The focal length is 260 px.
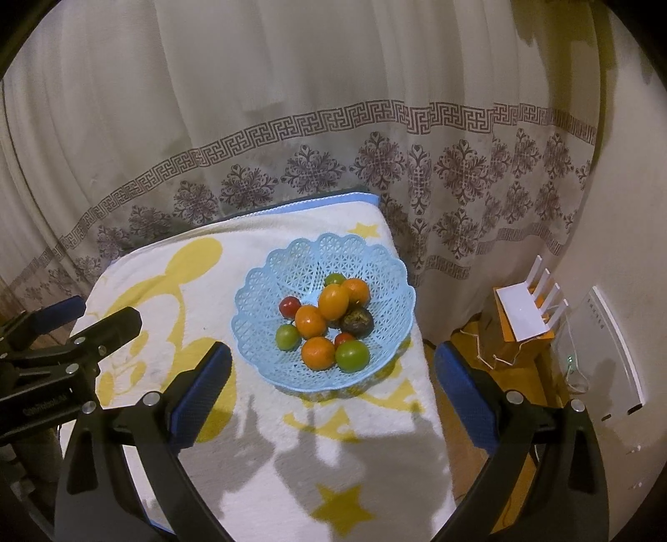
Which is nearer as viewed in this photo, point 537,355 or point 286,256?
point 286,256

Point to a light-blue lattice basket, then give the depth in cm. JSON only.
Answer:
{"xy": [267, 267], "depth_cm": 34.5}

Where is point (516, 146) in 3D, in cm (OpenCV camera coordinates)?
(45.2, -30.9, 44.6)

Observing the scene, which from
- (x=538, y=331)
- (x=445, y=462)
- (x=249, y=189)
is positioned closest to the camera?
(x=445, y=462)

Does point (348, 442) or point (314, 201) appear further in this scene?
point (314, 201)

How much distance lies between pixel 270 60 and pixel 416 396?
57.3cm

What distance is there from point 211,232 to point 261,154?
207 mm

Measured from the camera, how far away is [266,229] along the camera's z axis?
48.4 centimetres

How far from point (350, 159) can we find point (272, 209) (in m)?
0.206

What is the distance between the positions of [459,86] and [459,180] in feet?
0.660

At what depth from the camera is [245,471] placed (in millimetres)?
207

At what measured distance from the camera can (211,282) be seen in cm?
42.4

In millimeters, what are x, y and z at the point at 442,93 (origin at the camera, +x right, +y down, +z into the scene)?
(202, -327, 349)

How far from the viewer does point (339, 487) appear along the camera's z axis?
0.602 ft

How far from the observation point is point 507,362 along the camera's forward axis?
73.9 centimetres

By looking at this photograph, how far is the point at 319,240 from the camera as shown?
35.7 cm

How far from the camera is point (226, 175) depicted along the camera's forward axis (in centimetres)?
51.1

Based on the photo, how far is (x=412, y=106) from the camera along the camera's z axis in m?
0.340

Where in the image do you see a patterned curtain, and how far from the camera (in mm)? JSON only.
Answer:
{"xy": [375, 125], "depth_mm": 459}
